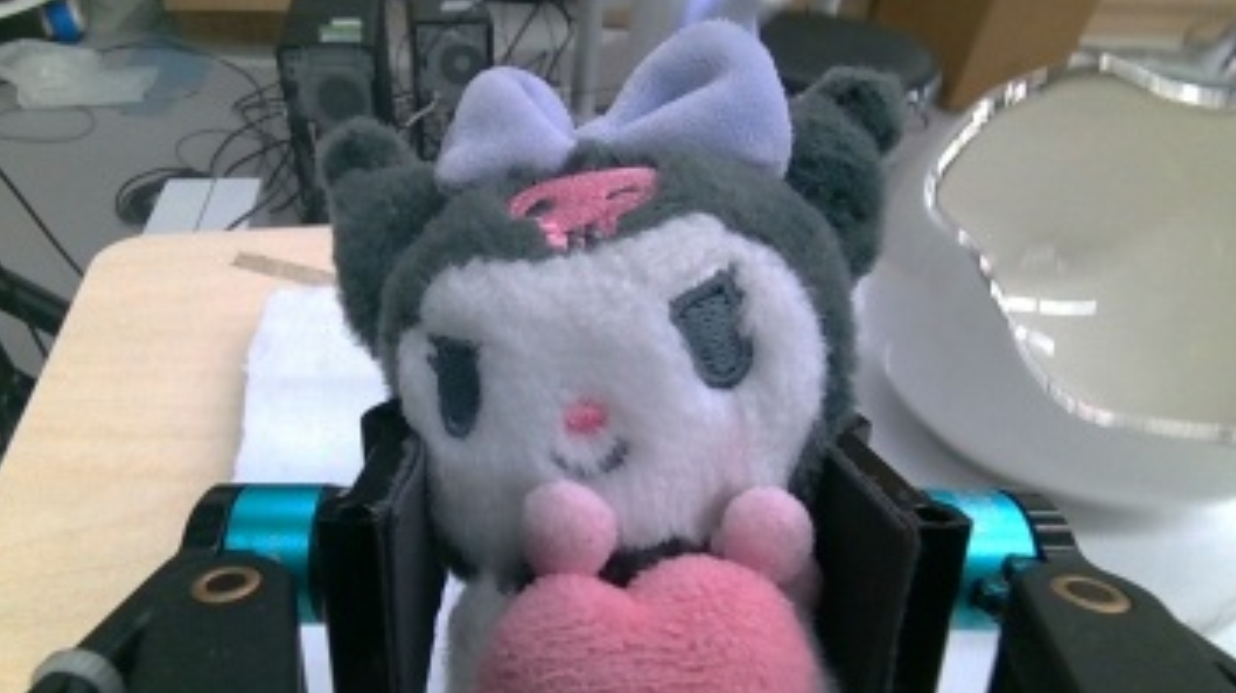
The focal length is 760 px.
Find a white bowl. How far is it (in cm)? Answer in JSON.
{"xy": [1069, 285], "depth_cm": 26.5}
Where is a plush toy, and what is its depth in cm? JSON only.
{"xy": [596, 271], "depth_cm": 7.7}
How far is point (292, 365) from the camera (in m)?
0.288
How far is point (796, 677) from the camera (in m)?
0.066
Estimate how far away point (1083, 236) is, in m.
0.262
